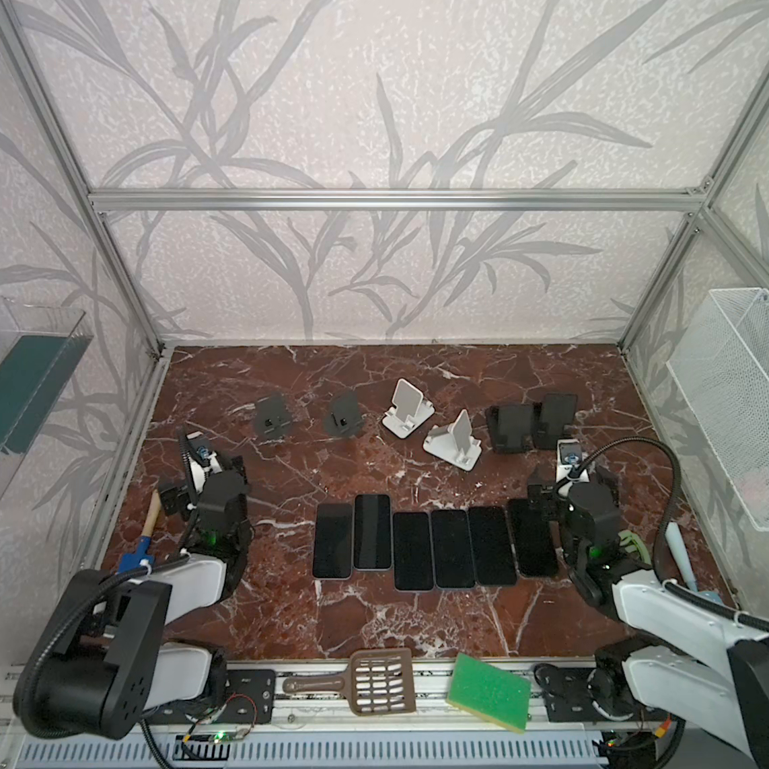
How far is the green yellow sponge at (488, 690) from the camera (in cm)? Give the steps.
Opposite edges: (449, 674), (527, 707)
Physical span ≈ 12.1 cm
Apparent span = √((527 - 449)² + (707 - 674)²) = 85 px
Focal length ≈ 500 px
Depth = focal length × physical span / apparent span = 500 × 12.1 / 85 = 71.2 cm
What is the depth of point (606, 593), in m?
0.64
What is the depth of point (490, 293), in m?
1.19
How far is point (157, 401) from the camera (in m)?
1.14
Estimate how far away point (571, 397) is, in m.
1.00
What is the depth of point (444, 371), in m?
1.20
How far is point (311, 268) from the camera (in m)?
1.13
